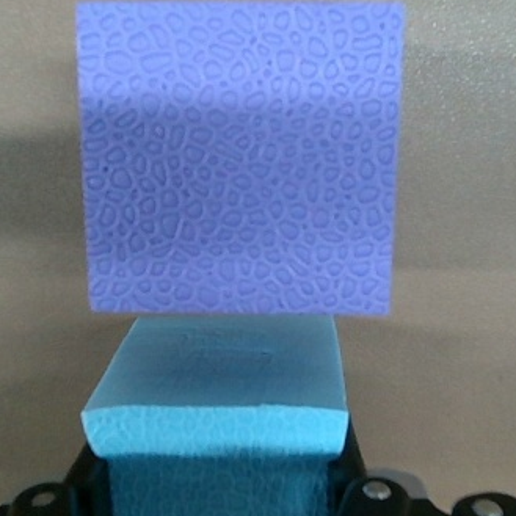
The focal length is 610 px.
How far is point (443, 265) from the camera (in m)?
0.179
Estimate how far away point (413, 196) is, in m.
0.175
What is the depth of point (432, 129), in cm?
17.1
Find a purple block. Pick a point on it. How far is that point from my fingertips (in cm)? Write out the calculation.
Where the fingertips would meet: at (227, 449), depth ≈ 16.4 cm
Purple block: at (240, 123), depth ≈ 11.1 cm
Ahead = object depth - fingertip depth = 11.1 - 16.4 = -5.3 cm
Right of the fingertips ≈ 0.6 cm
Down from the fingertips ≈ -7.9 cm
Total distance = √(ahead² + right² + down²) = √((-5.3)² + 0.6² + (-7.9)²) = 9.5 cm
